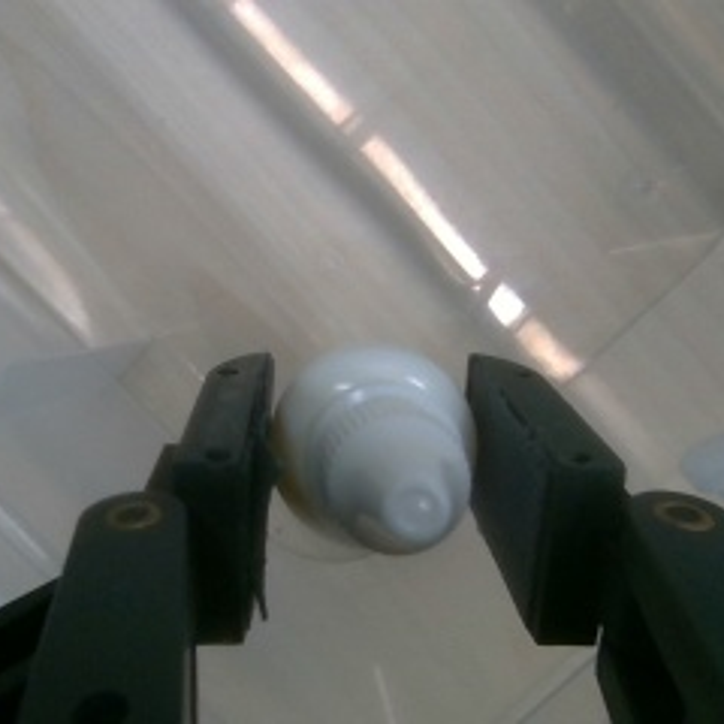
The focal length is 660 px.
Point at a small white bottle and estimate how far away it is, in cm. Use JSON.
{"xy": [372, 426], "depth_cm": 8.1}
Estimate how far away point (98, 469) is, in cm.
19.6
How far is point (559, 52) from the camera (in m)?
0.18
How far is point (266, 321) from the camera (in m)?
0.19
